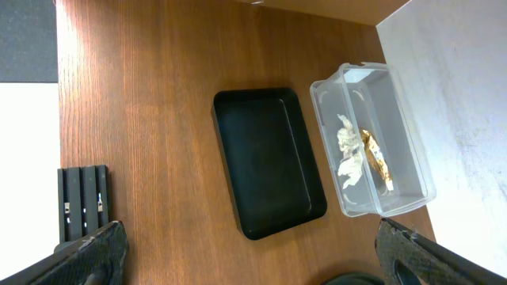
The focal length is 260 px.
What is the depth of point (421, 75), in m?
0.688
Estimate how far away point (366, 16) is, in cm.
73.9
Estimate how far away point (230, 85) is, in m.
0.532
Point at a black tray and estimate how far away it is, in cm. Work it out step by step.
Pixel: (275, 184)
Edge pixels: (249, 90), (286, 228)
Size in pixels = √((286 − 249)² + (228 − 90)²) = 143 px
True size ≈ 28.3 cm
Depth = focal length × true size / size in pixels = 260 × 28.3 / 143 = 51.5 cm
